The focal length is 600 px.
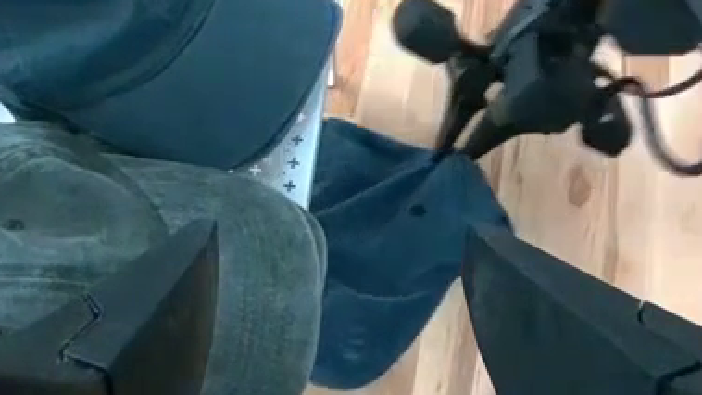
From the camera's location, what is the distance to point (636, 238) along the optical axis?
0.517 metres

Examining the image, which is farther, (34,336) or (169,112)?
(169,112)

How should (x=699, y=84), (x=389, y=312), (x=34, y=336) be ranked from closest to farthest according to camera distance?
(x=34, y=336) < (x=389, y=312) < (x=699, y=84)

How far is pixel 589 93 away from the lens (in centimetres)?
37.6

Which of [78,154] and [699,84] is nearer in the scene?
[78,154]

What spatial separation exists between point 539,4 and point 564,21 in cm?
1.9

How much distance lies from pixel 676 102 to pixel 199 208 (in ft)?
1.425

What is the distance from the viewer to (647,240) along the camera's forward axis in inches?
20.33

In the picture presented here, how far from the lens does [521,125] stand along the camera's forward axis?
1.364 ft

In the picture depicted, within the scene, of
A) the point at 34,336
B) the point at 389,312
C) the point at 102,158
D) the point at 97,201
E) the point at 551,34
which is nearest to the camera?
the point at 34,336

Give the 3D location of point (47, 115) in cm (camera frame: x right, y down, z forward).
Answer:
(-17.9, -4.8, 33.3)

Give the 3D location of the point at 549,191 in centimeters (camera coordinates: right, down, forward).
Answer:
(16.5, -0.6, 52.6)

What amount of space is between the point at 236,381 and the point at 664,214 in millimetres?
388

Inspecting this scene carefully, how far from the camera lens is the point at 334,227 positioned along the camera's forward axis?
0.469 metres

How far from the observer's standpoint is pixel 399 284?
1.530 feet

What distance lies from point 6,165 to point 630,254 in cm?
46.2

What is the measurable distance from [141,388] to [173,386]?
1.2cm

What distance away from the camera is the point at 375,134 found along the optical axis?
20.03 inches

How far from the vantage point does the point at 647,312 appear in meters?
0.077

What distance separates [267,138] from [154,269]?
26.7cm

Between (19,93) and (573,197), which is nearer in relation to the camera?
(19,93)

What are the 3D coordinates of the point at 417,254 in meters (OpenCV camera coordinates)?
(0.048, 0.042, 0.456)

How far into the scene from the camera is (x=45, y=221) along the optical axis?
27.3 cm
